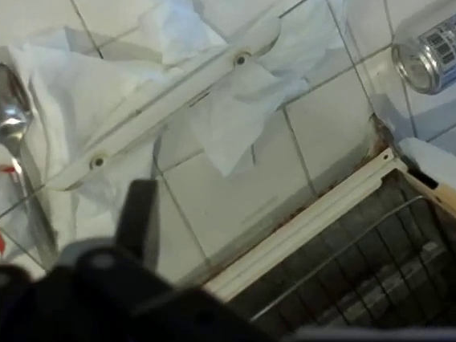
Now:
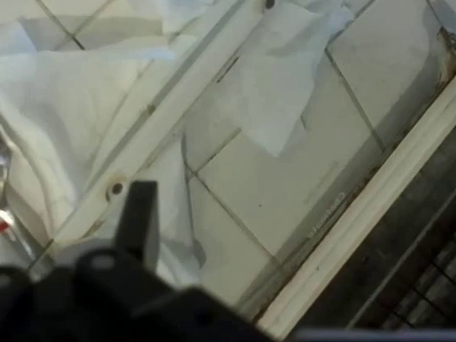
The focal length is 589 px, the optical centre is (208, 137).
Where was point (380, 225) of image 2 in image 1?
[296, 255]
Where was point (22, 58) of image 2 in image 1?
[59, 53]
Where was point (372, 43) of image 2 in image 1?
[322, 113]
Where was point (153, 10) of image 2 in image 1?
[158, 45]
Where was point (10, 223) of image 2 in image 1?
[17, 169]
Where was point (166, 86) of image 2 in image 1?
[153, 99]
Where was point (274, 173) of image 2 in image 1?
[223, 192]
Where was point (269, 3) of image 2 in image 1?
[240, 60]
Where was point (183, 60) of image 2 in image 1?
[170, 84]
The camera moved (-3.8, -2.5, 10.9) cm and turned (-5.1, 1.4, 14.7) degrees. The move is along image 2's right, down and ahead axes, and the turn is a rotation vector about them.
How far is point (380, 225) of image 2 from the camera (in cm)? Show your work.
Match in image 1: (296, 255)
Lens distortion: small
Without the rotation = (296, 255) rotated by (5.1, -1.4, -14.7) degrees = (300, 178)
Disparity in x = 300 - 380 = -80 px
Pixels from centre = 300 - 208 = 92 px
Depth = (focal length × move right - pixels from centre × move ahead) / disparity = (589 × (-3.8) - 92 × 10.9) / (-80) = (-2238.2 - 1002.8) / (-80) = -3241 / (-80) = 40.5 cm
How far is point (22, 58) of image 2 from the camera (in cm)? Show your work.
Match in image 1: (59, 53)
Lens distortion: small
Without the rotation = (59, 53) rotated by (5.1, -1.4, -14.7) degrees = (18, 42)
Disparity in y = 42 - 58 = -16 px
Pixels from centre = 42 - 137 = -95 px
Depth = (focal length × move down - pixels from centre × move ahead) / disparity = (589 × (-2.5) - (-95) × 10.9) / (-16) = (-1472.5 - (-1035.5)) / (-16) = -437 / (-16) = 27.3 cm
